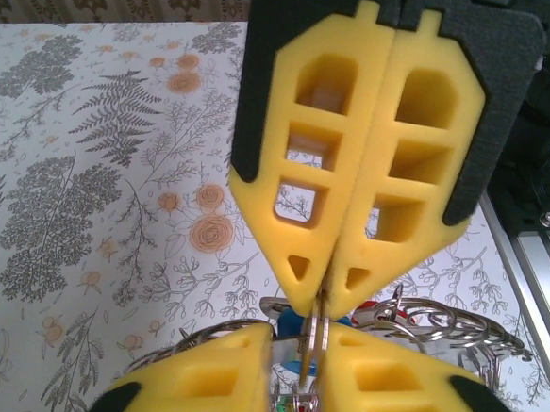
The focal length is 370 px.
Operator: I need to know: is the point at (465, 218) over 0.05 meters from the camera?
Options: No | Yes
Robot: Yes
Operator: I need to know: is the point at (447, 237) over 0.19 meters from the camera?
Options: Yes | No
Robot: No
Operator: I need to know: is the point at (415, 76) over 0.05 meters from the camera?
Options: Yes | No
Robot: Yes
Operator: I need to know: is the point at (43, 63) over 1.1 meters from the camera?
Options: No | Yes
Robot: No
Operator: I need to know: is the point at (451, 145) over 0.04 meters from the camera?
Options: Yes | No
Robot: Yes
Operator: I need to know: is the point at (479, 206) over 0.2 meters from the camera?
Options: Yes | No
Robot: Yes
